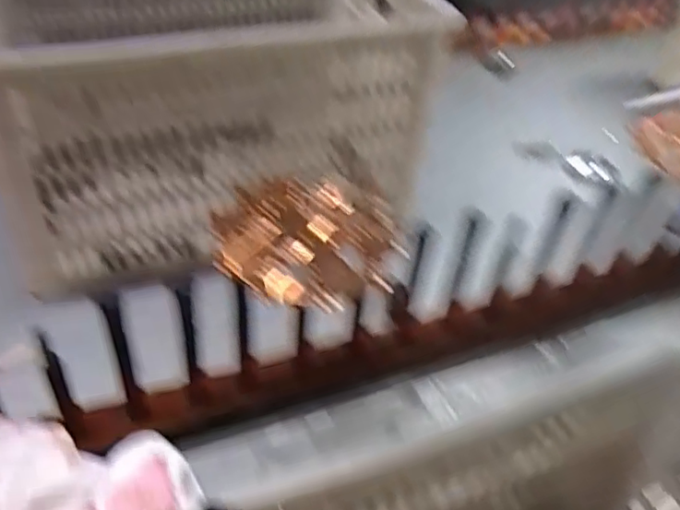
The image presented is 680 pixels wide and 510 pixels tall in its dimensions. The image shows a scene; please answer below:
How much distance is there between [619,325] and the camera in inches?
27.07

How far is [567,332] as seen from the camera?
2.128 ft

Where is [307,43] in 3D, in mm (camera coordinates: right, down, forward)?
(-30, -188, 545)

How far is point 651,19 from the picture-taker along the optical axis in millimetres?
1253

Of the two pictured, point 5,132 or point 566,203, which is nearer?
point 5,132

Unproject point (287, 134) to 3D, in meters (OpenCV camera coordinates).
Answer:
(-0.061, -0.136, 0.684)

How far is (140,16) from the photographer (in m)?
0.699

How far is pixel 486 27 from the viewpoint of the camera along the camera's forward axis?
1182 mm

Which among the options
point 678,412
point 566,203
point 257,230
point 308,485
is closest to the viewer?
point 308,485

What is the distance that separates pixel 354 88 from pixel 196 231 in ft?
0.740

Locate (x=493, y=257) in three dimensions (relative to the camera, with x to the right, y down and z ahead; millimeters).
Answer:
(142, 3, 583)

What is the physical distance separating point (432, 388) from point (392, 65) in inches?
12.30

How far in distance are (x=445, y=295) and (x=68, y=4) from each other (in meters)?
0.500

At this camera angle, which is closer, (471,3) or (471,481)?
(471,481)

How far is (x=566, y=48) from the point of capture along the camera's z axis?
1.185m

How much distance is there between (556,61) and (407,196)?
0.618m

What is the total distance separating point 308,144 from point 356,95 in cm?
9.9

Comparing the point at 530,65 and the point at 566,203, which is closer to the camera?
the point at 566,203

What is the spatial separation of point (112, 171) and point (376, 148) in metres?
0.284

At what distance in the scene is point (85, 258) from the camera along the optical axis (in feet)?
2.023

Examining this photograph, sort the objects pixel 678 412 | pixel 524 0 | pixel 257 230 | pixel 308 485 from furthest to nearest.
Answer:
pixel 524 0
pixel 678 412
pixel 257 230
pixel 308 485

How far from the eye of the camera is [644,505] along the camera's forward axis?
569 mm

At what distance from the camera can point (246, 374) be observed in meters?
0.533
